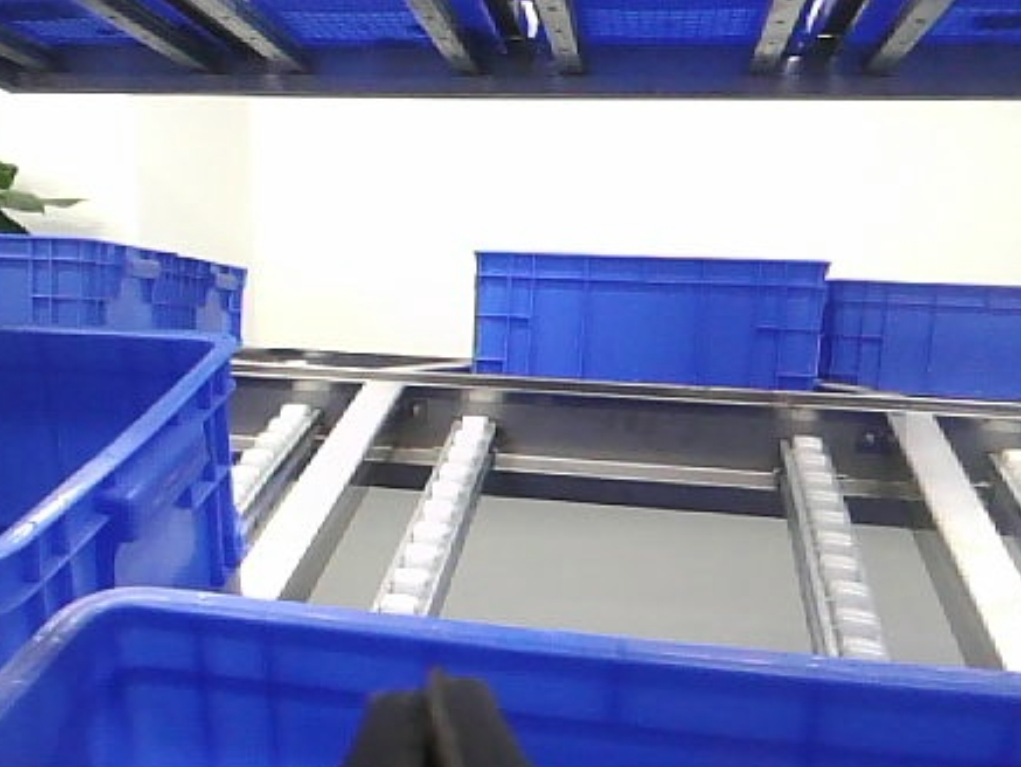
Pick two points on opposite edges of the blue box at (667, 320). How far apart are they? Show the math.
Actual size ≈ 41.8 cm
Opposite edges: (478, 315), (821, 325)
Size in the image = sqrt((821 - 478)^2 + (325 - 315)^2) = 343 px
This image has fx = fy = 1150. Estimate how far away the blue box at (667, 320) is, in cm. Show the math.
Depth = focal length * actual size / size in the image = 1150 * 41.8 / 343 = 140.1 cm
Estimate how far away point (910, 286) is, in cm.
168.3
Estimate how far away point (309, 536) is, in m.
0.833
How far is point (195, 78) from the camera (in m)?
2.099
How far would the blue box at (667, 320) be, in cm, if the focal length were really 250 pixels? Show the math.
Depth = focal length * actual size / size in the image = 250 * 41.8 / 343 = 30.5 cm
